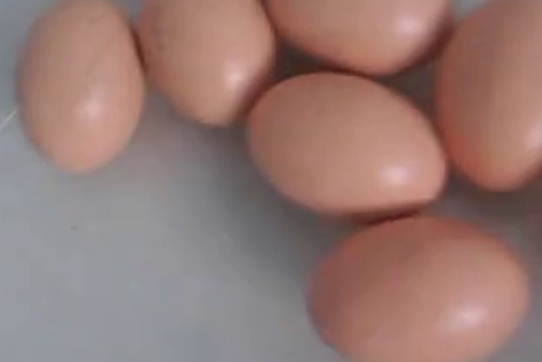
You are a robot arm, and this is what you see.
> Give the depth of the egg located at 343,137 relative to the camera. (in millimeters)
234 millimeters
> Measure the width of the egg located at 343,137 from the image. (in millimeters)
54 millimeters
